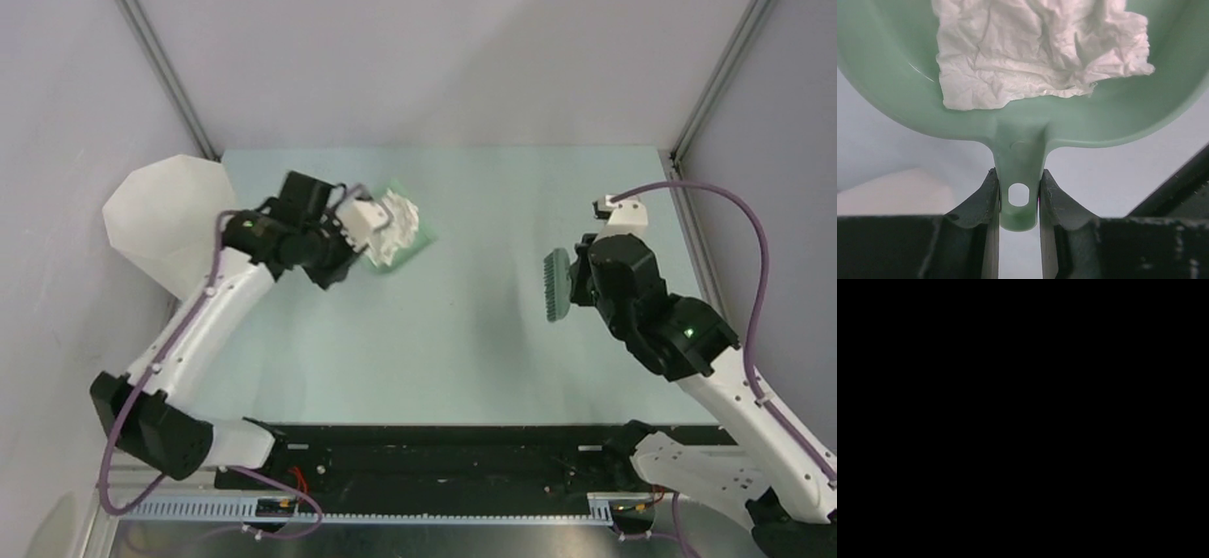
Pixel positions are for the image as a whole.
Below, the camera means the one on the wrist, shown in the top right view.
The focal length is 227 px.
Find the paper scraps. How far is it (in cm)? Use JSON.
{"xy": [1034, 52], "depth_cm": 11.1}
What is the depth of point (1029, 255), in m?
0.42
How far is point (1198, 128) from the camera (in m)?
0.31
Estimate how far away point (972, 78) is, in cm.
11.7
